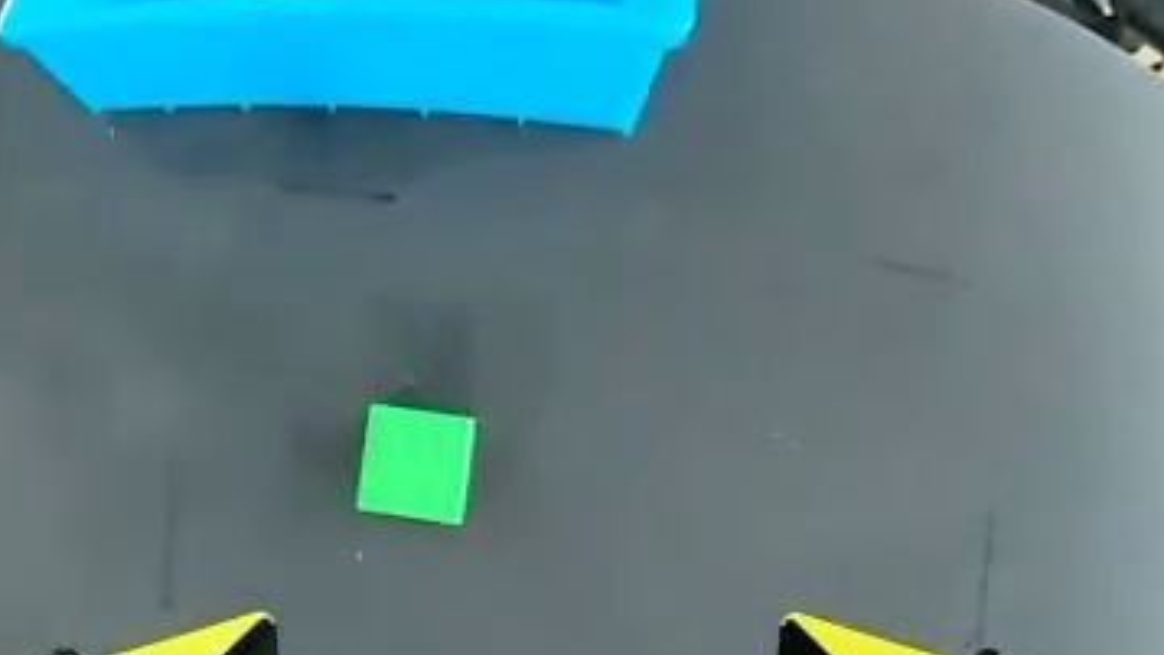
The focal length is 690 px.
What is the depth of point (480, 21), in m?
0.17
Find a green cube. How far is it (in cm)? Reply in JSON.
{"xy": [418, 454], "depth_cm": 18.3}
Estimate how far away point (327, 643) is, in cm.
20.0
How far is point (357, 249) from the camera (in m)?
0.22
